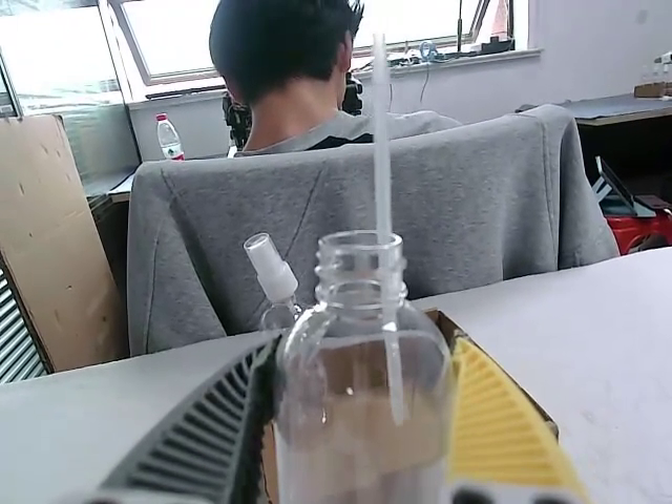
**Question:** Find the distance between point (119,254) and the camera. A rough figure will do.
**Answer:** About 114 cm

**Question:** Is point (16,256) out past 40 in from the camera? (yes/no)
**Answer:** No

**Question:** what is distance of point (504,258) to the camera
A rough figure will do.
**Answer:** About 52 cm

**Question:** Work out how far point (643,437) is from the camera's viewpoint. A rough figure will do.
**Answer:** About 30 cm

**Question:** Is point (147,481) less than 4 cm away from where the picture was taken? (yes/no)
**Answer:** No

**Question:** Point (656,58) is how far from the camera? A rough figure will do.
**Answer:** About 213 cm

